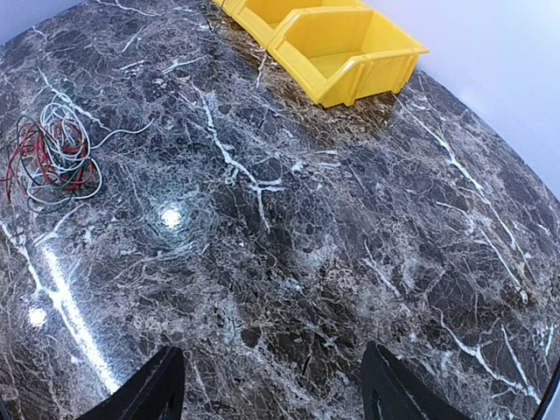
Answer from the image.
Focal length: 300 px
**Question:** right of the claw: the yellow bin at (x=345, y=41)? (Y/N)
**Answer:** Y.

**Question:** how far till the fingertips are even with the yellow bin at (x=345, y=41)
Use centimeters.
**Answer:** Roughly 40.2 cm.

